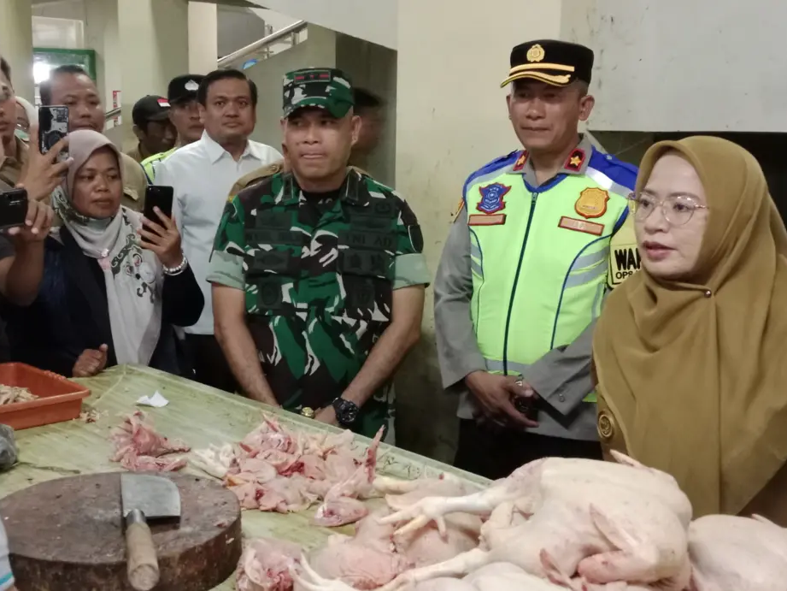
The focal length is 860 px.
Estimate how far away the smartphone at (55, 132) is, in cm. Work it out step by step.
Edges: (44, 105), (44, 153)
Physical size parallel to the image plane ≈ 11.6 cm
Size in the image = 153 − 105 = 48 px
Distance = focal length × physical size / size in the image = 860 × 11.6 / 48 = 207.8 cm
